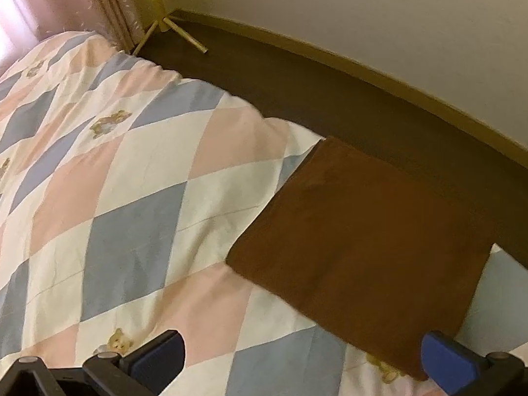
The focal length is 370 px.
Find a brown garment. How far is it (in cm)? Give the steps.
Position in the image: (383, 260)
Endpoints: (322, 327), (412, 178)
Apparent size = sqrt((412 - 322)**2 + (327 - 178)**2) = 174 px
Physical size ~ 20.5 cm
Depth = focal length * physical size / apparent size = 370 * 20.5 / 174 = 43.6 cm
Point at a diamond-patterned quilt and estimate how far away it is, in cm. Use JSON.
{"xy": [86, 203], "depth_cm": 43.4}
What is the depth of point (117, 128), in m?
0.49
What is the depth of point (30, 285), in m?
0.42
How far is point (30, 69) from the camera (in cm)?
69.1
